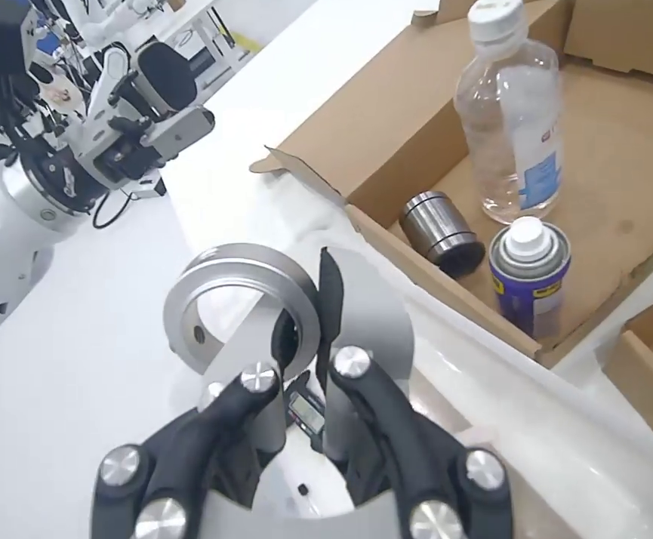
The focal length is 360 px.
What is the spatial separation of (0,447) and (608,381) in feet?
8.798

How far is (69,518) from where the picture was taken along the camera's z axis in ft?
4.443

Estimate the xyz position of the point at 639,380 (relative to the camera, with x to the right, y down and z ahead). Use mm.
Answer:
(180, 63, 206)

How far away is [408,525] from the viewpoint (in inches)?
2.20

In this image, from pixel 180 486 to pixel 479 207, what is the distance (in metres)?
0.361

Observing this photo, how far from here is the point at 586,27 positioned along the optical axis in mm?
360

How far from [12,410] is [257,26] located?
3.538 meters

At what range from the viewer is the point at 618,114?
1.118ft

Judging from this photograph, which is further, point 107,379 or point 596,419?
point 107,379

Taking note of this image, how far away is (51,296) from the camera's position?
7.823 ft

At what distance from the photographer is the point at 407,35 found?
1.868 feet

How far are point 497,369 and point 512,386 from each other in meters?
0.016

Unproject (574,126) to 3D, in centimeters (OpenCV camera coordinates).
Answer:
(24.0, -13.8, 35.6)

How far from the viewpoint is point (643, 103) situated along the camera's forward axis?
33.5cm

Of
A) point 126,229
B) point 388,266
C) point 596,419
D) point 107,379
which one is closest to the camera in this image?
point 596,419

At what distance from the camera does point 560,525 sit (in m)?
0.218

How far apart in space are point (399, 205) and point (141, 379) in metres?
1.634

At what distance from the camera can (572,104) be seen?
0.369 m

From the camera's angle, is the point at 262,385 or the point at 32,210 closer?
the point at 262,385

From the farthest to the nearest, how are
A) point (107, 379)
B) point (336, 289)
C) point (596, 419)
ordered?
point (107, 379), point (596, 419), point (336, 289)

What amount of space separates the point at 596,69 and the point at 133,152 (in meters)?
0.453

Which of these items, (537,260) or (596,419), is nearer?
(537,260)

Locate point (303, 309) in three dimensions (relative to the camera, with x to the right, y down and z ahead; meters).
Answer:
(-0.007, 0.012, 0.112)
